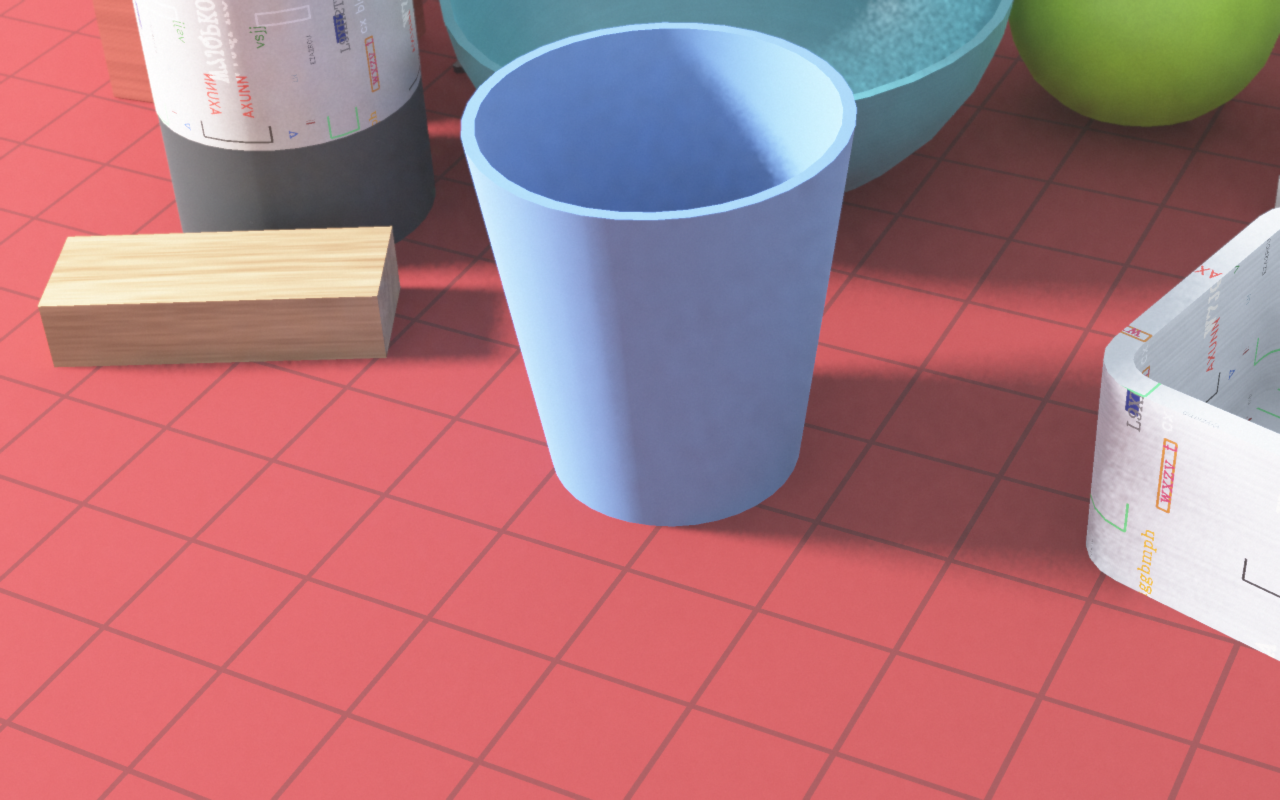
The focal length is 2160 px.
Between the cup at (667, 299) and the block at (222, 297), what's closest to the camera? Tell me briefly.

That would be the cup.

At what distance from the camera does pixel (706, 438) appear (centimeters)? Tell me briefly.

Maybe 49.6 centimetres.

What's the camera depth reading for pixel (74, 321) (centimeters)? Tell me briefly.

It's about 57.3 centimetres away.

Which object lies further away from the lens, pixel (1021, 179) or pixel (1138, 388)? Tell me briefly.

Pixel (1021, 179) lies farther out.

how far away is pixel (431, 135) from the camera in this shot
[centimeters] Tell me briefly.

Estimated at 67.2 centimetres.

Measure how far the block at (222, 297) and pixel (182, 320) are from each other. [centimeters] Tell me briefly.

1.3 centimetres

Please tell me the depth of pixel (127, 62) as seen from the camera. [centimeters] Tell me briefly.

69.0 centimetres.

